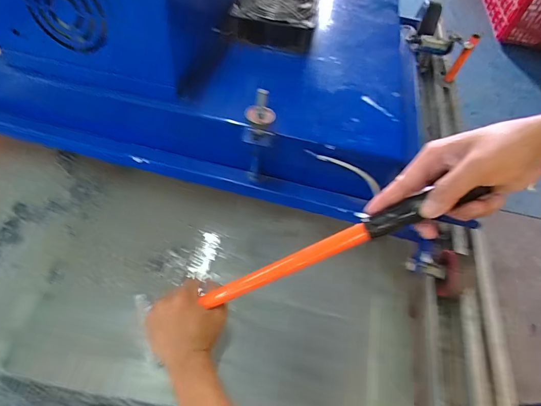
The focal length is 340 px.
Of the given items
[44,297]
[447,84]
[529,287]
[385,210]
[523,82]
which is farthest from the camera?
[523,82]

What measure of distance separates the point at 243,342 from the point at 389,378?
19.7 cm

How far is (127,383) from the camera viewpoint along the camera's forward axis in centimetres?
44.7

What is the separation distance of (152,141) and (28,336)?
327 millimetres

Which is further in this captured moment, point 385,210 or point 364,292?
point 364,292

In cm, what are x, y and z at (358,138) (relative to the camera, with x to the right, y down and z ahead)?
(12.3, -9.2, 48.9)

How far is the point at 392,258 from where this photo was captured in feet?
1.84

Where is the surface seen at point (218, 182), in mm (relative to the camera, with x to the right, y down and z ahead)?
(-85, -34, 552)

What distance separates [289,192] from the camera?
54.7 cm

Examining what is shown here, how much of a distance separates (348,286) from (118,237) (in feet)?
1.24

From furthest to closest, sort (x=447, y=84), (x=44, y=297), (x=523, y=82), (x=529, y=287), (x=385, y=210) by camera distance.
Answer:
(x=523, y=82) → (x=529, y=287) → (x=447, y=84) → (x=44, y=297) → (x=385, y=210)

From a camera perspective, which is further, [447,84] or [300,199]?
[447,84]

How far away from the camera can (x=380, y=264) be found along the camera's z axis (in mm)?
560

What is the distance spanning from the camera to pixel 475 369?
486 mm

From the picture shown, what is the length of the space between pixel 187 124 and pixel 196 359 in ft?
1.04

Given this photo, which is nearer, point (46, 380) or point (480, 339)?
point (46, 380)

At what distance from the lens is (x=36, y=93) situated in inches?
20.84

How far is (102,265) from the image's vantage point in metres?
0.53

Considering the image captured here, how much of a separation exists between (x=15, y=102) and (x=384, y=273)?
2.204 ft

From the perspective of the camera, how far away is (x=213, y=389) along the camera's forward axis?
37.6 cm

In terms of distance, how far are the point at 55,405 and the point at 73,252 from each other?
0.691 feet

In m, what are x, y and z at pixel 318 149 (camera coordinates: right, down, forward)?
(0.067, -0.076, 0.488)

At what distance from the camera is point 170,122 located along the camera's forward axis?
1.666 feet
